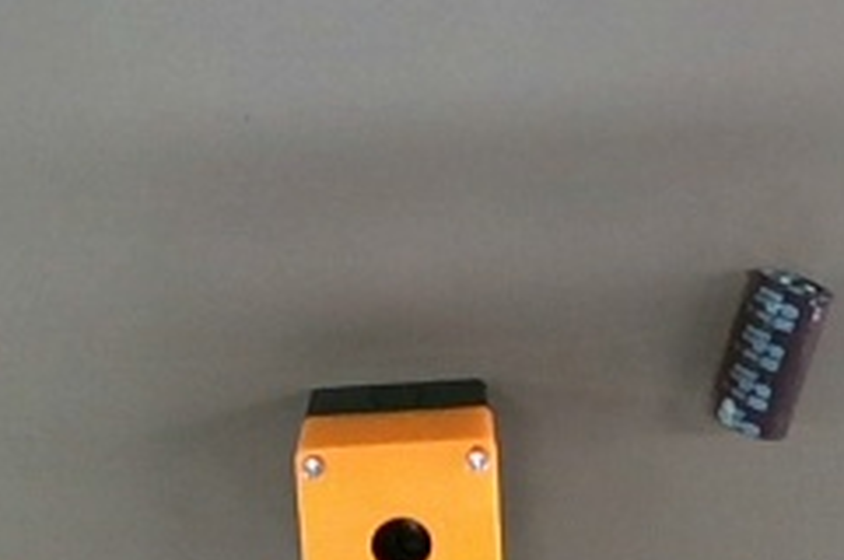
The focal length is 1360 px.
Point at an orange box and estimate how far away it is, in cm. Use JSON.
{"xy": [397, 463], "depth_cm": 48.7}
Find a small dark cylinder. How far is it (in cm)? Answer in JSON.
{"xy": [779, 316], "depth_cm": 52.0}
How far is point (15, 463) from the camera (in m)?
0.541
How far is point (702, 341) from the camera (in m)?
0.547
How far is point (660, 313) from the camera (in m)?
0.544
